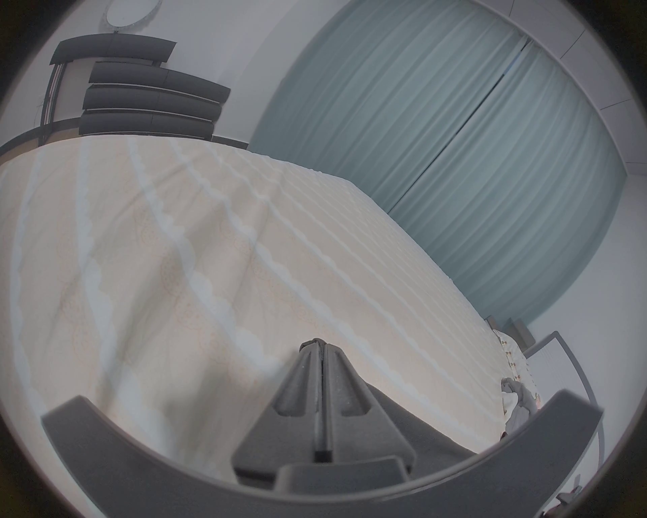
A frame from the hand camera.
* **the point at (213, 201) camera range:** 18.6 centimetres
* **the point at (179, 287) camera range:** 10.3 centimetres
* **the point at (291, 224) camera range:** 26.0 centimetres
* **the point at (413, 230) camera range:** 124.8 centimetres
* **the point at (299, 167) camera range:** 59.3 centimetres
